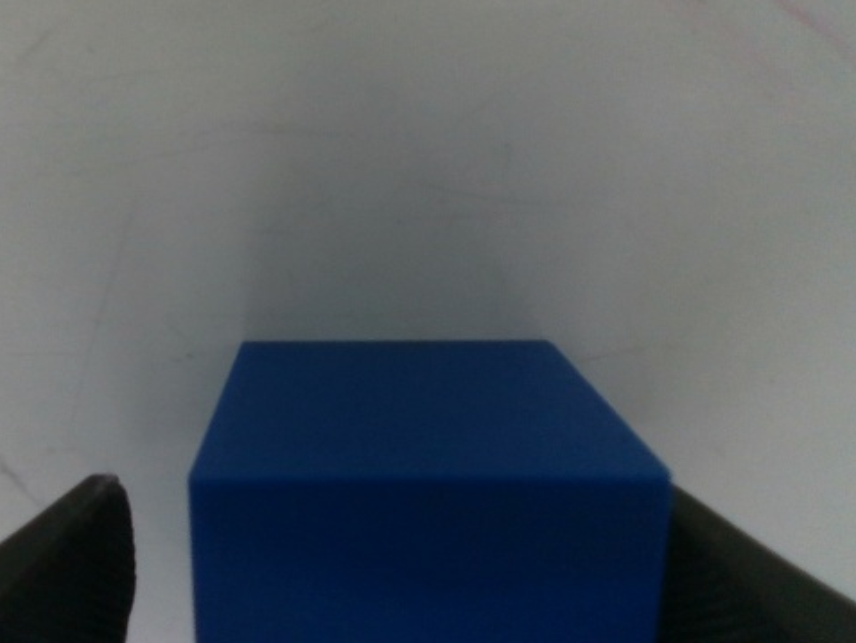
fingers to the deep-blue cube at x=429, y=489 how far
It measures 25 millimetres.
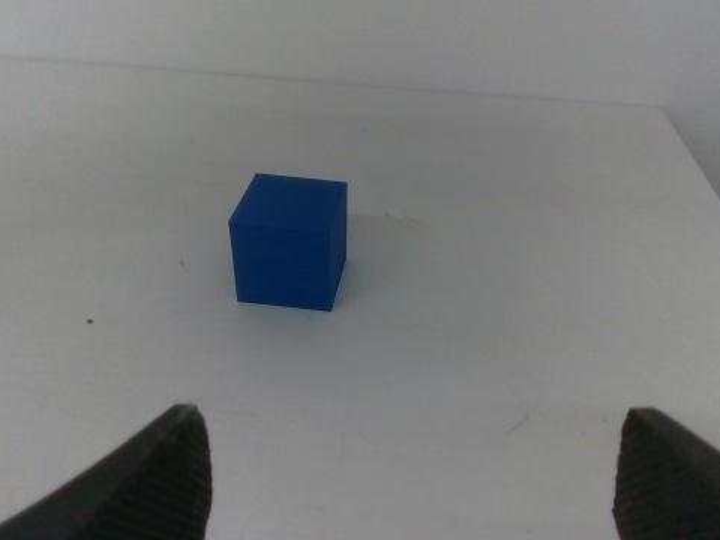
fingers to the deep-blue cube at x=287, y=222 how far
It measures 235 millimetres.
